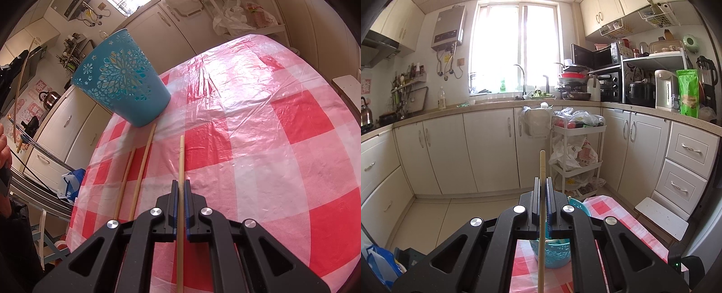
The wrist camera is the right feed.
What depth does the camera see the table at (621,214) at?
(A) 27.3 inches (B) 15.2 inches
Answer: (B) 15.2 inches
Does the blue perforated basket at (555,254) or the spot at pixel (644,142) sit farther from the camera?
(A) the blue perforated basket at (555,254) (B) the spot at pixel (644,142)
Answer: (B) the spot at pixel (644,142)
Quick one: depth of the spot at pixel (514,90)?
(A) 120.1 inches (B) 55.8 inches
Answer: (B) 55.8 inches
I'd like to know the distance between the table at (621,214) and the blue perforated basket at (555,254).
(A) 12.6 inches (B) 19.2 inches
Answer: (A) 12.6 inches
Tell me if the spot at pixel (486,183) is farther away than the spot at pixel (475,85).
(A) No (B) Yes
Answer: (A) No
